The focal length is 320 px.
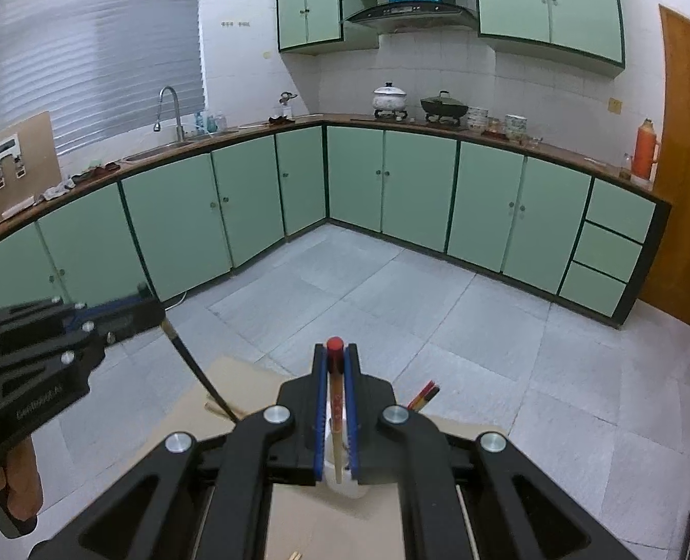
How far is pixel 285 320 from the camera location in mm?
1466

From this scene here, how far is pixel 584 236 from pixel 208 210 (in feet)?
6.341

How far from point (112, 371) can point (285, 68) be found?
2.420m

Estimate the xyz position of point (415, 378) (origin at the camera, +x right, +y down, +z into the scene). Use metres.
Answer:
(0.279, 0.385, 1.170)

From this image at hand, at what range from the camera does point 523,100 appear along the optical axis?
4.961 ft

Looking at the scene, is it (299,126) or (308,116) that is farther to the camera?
(308,116)

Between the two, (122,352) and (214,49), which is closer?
(122,352)

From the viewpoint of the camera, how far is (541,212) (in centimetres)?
134.9

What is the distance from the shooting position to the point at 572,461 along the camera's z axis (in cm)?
76.5

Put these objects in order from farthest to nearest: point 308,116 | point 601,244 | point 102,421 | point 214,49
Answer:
1. point 308,116
2. point 214,49
3. point 601,244
4. point 102,421

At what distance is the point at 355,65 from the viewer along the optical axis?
82.83 inches

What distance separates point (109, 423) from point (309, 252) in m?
1.516

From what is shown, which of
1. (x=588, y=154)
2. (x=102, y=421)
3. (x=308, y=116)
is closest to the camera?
(x=102, y=421)

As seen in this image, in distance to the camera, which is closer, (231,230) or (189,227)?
(189,227)

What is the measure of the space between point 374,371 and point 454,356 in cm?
35.6

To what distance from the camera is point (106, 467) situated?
74.0 centimetres

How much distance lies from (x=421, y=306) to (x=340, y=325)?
1.377ft

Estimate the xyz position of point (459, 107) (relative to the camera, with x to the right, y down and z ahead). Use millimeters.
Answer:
(685, -1015, 1575)

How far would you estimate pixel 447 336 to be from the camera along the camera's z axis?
136.1cm

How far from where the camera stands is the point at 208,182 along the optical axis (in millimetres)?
1436

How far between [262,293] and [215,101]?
1.383m

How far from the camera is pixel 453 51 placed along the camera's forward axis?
1.612 meters

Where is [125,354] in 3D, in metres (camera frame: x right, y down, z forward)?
(-1.050, 0.361, 1.214)
